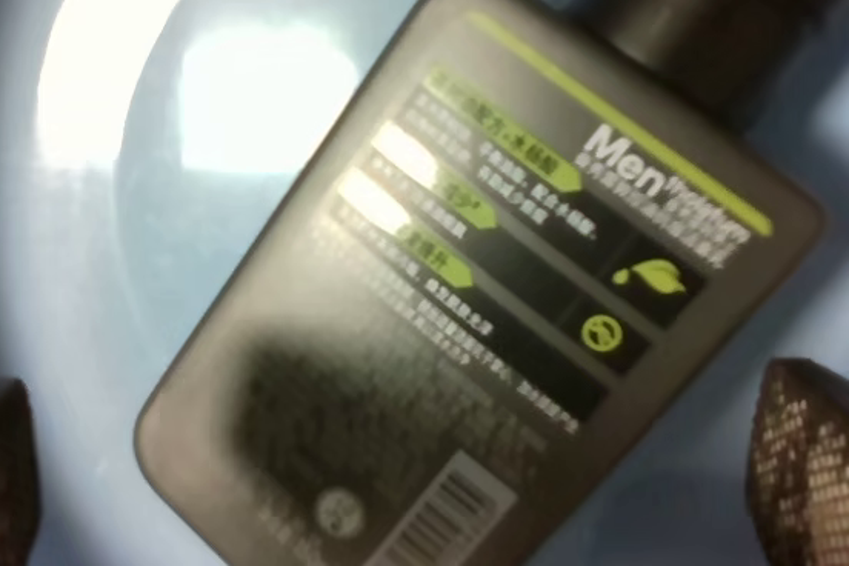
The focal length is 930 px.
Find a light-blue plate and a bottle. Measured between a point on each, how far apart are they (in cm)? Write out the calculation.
Light-blue plate: at (49, 59), depth ≈ 18.8 cm
Bottle: at (479, 291), depth ≈ 12.9 cm
Difference in the image plane ≈ 8.8 cm
Depth difference = 18.8 - 12.9 = 5.9 cm
Total distance = √(difference in the image plane² + depth difference²) = √(8.8² + 5.9²) = 10.6 cm
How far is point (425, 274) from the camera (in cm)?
13.1
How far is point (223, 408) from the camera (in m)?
0.145
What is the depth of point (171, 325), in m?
0.188
